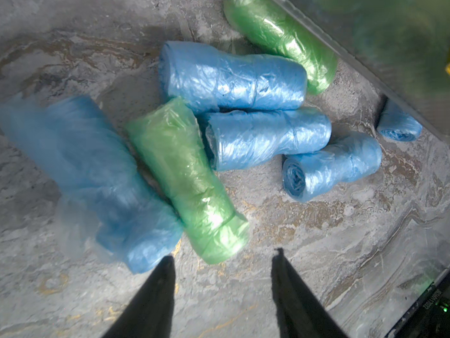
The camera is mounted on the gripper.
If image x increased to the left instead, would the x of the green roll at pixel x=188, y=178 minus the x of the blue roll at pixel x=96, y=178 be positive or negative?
negative
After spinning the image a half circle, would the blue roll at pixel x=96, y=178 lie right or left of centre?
right
